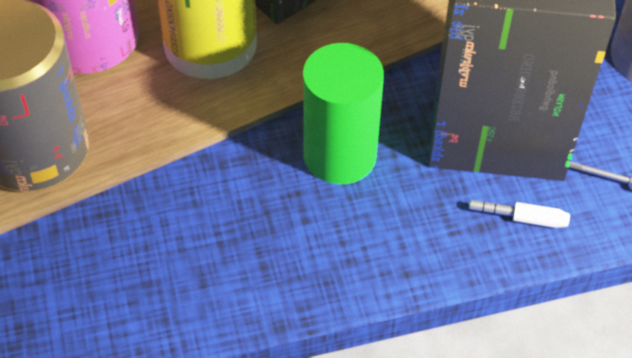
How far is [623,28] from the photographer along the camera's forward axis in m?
0.809

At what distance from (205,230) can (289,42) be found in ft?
0.547

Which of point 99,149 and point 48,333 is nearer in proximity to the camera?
point 48,333

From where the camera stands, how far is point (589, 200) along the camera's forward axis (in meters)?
0.765

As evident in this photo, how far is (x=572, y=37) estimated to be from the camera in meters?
0.662

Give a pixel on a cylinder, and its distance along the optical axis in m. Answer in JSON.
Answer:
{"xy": [341, 112], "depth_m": 0.709}

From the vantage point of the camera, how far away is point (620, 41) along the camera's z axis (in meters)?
0.817

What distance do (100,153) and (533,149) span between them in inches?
11.33

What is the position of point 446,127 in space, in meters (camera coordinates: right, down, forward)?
(0.084, -0.033, 0.742)

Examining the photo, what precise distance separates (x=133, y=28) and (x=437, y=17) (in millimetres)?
223

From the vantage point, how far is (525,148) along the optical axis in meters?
0.749

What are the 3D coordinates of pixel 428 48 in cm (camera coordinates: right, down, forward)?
(8.2, -9.5, 83.6)

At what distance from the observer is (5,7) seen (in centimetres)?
70.2

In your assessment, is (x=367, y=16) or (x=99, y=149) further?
(x=367, y=16)

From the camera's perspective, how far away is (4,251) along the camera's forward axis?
29.00 inches

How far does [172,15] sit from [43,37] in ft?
0.362

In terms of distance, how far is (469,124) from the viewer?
736mm
